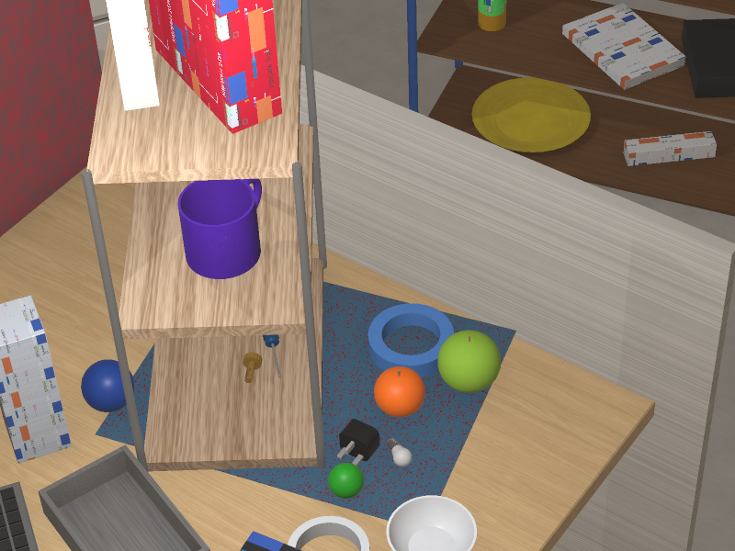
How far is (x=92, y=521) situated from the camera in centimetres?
208.3

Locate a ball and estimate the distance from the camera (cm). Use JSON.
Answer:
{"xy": [345, 480], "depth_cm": 206.9}

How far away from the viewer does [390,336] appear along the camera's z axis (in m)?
2.288

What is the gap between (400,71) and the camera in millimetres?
4077

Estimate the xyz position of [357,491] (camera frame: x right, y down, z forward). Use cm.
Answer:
(-1.1, 25.7, 207.9)

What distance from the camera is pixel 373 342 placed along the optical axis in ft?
7.377

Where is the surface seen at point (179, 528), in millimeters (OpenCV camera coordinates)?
(-220, 297, 2047)

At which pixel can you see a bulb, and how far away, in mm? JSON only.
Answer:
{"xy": [399, 453], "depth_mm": 2117}

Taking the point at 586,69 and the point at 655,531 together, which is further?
the point at 586,69

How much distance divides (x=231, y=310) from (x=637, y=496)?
0.883 meters

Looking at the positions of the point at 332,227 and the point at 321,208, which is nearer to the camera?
the point at 321,208

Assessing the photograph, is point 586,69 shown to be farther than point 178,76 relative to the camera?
Yes

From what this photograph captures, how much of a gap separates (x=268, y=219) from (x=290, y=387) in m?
0.242

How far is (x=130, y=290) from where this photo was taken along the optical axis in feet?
6.588

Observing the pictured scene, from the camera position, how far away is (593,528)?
271.9 centimetres

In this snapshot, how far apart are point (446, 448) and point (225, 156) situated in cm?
53.5

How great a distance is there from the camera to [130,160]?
71.34 inches

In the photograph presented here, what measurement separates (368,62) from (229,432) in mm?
2074

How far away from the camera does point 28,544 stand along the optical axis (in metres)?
2.044
